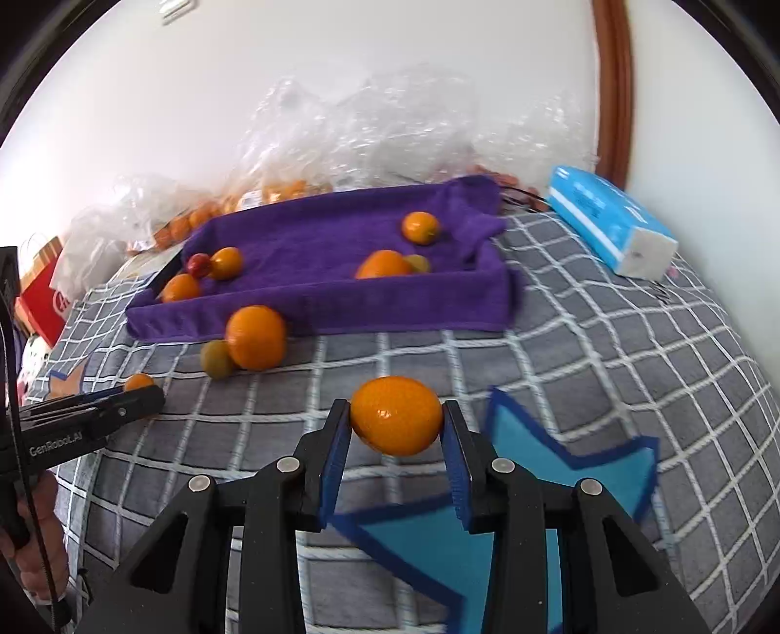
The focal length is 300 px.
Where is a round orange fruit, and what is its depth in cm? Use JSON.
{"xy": [396, 414], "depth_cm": 10.1}
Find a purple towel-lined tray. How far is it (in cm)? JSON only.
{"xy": [304, 249], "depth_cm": 29.5}
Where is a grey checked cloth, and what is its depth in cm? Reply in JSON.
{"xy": [608, 357], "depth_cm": 15.8}
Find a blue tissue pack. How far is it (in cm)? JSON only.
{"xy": [624, 234], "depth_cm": 19.8}
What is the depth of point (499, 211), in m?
0.324
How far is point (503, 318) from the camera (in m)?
0.185
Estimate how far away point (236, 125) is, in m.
0.384
